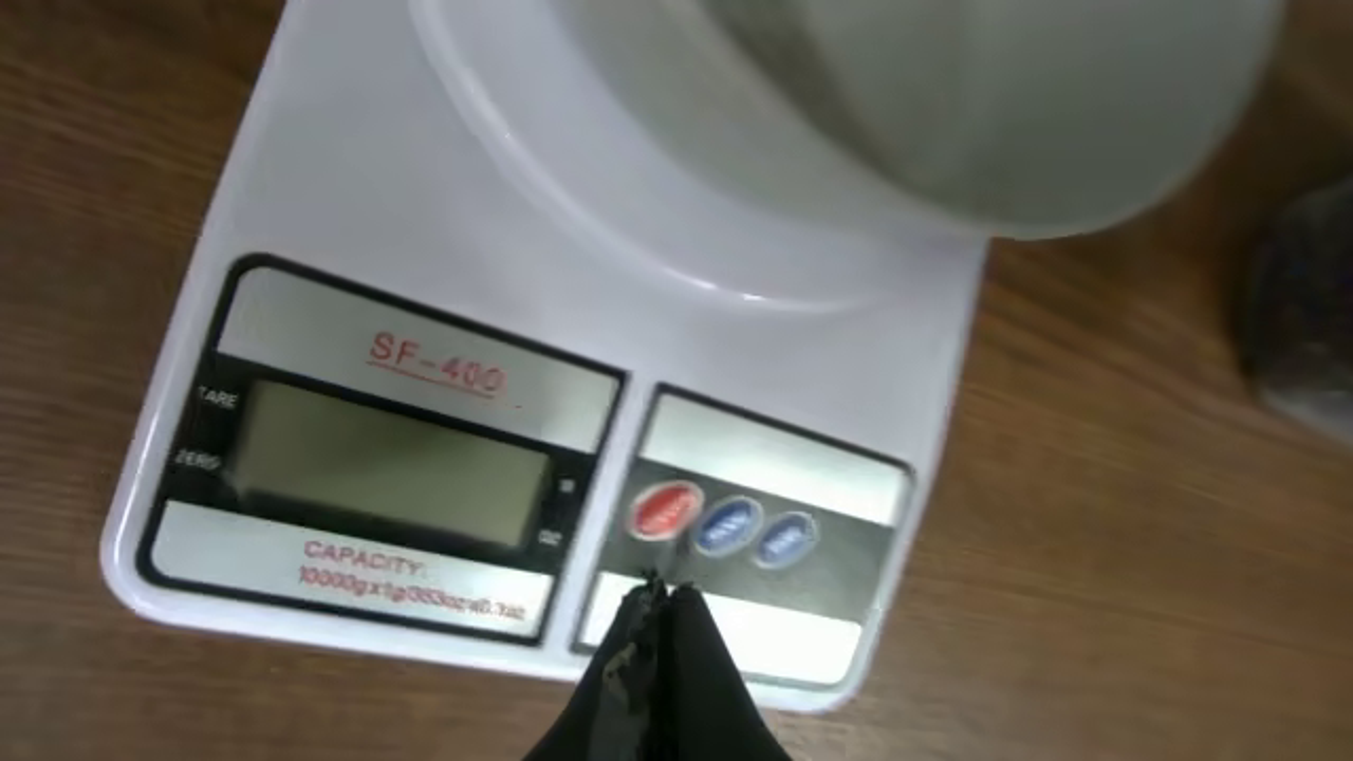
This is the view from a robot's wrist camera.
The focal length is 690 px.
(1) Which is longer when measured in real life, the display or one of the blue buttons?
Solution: The display
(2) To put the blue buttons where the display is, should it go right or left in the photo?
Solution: Left
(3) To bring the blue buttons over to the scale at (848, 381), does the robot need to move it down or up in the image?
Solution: Up
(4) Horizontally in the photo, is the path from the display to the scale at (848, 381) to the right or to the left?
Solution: Right
